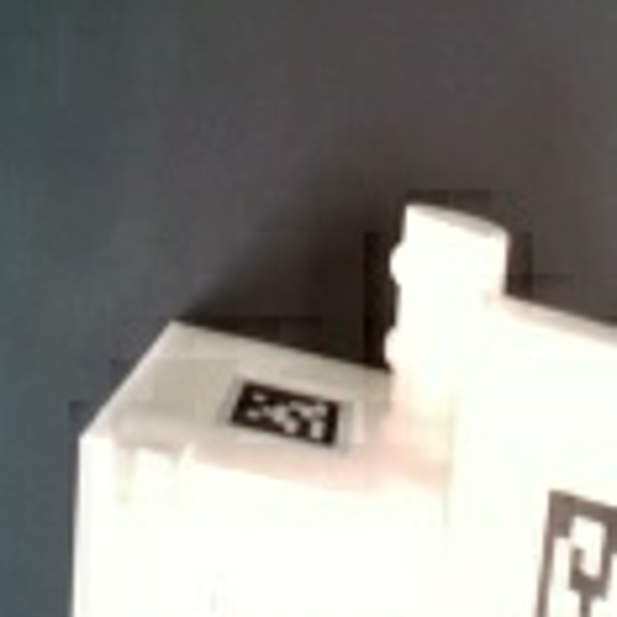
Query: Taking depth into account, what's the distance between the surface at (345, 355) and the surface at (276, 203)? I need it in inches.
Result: 1.0
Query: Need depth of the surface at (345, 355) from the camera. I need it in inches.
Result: 7.6
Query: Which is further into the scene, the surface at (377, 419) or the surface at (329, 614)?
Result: surface at (377, 419)
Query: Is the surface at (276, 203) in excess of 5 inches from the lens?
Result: Yes
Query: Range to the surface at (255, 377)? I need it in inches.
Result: 6.9
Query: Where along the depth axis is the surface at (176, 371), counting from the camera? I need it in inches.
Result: 6.8
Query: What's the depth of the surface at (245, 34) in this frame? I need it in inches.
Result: 7.4
